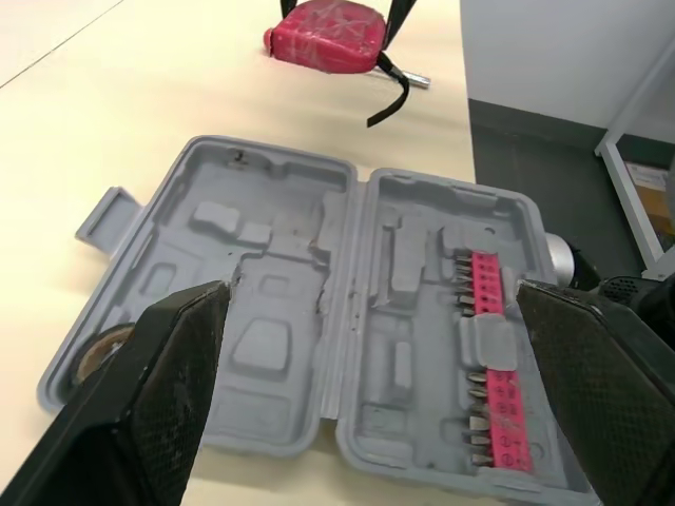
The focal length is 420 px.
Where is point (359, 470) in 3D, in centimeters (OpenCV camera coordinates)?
(0.8, 8.8, 17.0)

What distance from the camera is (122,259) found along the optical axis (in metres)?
0.22

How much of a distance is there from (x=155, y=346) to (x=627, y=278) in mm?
320

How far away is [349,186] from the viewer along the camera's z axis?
27.9 centimetres

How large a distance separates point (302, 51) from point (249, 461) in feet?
0.62

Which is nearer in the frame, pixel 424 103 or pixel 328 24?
pixel 328 24

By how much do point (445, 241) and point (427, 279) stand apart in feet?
0.09

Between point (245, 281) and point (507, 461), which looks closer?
point (507, 461)

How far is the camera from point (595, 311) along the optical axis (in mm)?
74

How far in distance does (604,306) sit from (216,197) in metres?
0.24

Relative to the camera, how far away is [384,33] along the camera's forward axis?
208mm

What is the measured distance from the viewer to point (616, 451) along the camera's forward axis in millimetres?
67

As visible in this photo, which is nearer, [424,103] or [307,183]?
[307,183]

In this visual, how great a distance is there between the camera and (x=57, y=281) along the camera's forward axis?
0.22 meters

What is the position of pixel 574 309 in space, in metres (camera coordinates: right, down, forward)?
(0.044, 0.010, 0.078)

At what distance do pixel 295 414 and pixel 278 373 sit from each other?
0.071 ft

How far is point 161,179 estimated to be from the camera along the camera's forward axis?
28.1 centimetres

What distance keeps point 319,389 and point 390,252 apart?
9.7 cm

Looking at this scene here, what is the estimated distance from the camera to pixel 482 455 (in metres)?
0.19

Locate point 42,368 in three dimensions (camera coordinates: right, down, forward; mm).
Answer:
(-139, 52, 192)

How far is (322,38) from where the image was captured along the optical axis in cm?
18.9

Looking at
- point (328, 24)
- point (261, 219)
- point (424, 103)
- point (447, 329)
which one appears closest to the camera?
point (328, 24)

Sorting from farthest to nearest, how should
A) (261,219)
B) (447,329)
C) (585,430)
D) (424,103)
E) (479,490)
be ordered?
(424,103) > (261,219) > (447,329) > (479,490) > (585,430)
